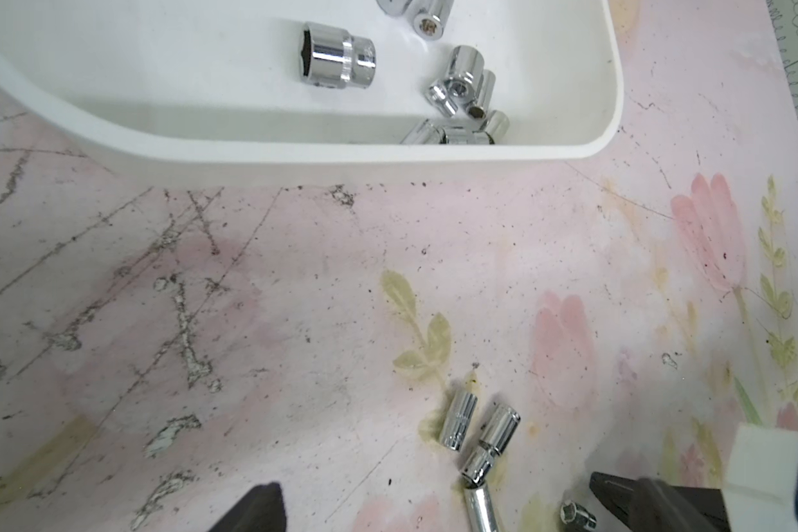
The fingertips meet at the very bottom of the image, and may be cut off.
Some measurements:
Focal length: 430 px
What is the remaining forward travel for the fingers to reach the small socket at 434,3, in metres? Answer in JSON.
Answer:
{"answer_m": 0.21}
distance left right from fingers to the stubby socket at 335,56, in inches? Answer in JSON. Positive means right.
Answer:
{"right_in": -2}
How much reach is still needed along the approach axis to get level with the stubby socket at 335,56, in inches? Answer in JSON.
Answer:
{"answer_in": 6}
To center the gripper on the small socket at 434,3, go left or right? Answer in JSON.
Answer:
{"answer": "left"}
